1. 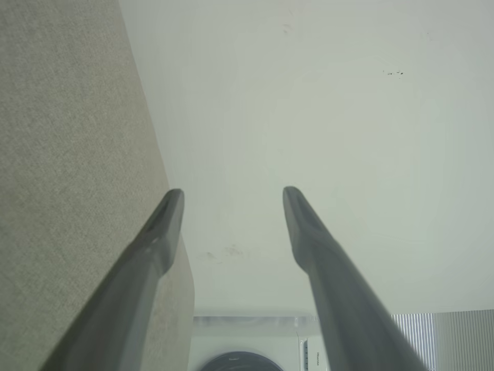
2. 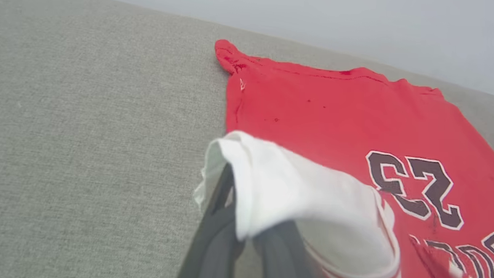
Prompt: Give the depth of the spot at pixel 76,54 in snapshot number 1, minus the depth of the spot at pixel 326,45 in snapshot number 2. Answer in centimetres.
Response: -47.9 cm

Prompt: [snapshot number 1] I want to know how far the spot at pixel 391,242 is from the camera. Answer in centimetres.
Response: About 94.7 cm

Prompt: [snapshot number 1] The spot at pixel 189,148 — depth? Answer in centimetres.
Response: About 67.5 cm

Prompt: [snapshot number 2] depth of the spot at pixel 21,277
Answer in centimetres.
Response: About 17.7 cm

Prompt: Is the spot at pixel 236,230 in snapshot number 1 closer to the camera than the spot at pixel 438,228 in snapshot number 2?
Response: Nope

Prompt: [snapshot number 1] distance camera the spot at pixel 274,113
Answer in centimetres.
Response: About 62.2 cm

